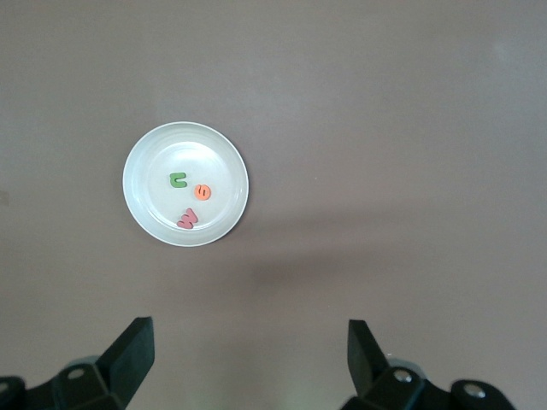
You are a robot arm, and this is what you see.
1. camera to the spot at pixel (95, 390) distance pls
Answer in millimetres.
The depth is 99 mm.
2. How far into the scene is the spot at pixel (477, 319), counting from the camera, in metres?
Looks like 0.584 m.
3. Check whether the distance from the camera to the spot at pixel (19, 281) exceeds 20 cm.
yes
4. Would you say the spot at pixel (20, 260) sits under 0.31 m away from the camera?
no
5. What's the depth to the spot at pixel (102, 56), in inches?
Depth: 20.2 in.
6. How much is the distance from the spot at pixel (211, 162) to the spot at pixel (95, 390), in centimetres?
The distance is about 45.7 cm.
